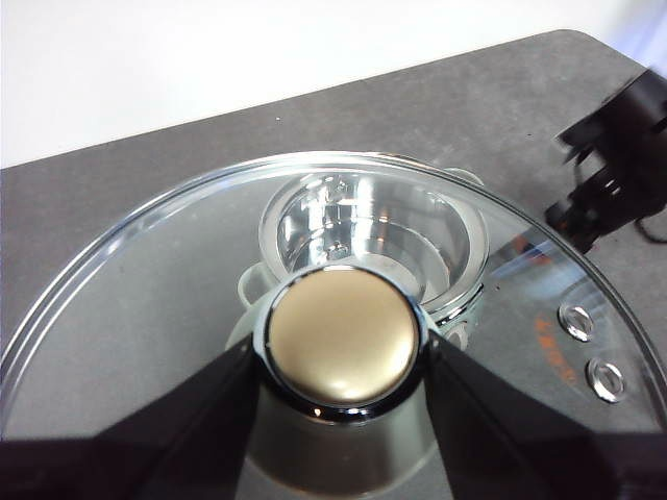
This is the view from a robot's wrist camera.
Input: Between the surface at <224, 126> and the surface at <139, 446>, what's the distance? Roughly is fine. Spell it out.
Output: eighty-one centimetres
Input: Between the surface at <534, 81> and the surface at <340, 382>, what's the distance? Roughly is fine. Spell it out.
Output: ninety-six centimetres
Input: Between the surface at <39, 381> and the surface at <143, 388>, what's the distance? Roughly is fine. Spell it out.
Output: eleven centimetres
